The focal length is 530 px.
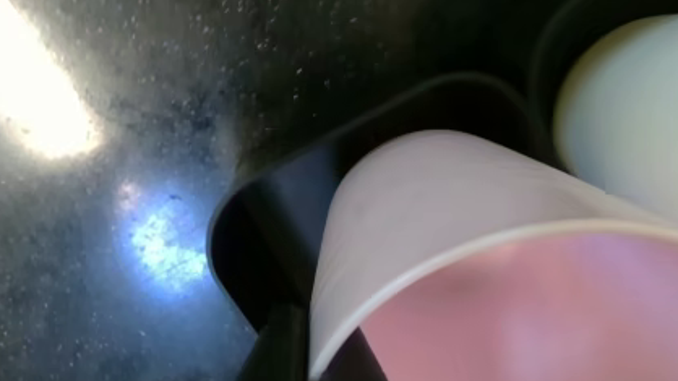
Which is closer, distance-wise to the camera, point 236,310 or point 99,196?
point 99,196

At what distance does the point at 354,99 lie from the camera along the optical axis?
16.0 cm

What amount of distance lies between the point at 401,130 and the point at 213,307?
3.39 inches

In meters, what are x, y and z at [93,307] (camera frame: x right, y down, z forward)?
(-0.082, 0.039, 0.168)

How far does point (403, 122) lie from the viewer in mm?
163

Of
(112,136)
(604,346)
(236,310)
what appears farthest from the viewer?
(236,310)

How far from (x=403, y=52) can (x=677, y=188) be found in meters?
0.08

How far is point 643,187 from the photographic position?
121 mm

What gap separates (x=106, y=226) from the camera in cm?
15.9

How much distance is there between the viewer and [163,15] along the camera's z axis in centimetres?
14.0

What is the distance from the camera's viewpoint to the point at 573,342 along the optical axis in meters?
0.13

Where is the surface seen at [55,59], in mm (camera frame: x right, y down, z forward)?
(-80, -37, 139)

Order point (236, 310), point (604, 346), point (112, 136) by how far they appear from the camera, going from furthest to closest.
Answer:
point (236, 310), point (112, 136), point (604, 346)

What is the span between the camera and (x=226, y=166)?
0.525 feet

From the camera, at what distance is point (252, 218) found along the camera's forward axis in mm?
166

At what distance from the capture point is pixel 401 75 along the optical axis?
6.32 inches

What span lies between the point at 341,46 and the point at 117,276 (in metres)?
0.10

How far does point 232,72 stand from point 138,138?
0.04 meters

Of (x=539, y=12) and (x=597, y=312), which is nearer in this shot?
(x=597, y=312)

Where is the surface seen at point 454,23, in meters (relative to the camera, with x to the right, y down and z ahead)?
(0.034, -0.050, 0.159)

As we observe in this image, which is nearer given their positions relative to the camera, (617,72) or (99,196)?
(617,72)

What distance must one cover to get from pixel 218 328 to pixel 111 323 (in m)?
0.04

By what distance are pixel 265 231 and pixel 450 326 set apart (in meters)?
0.06
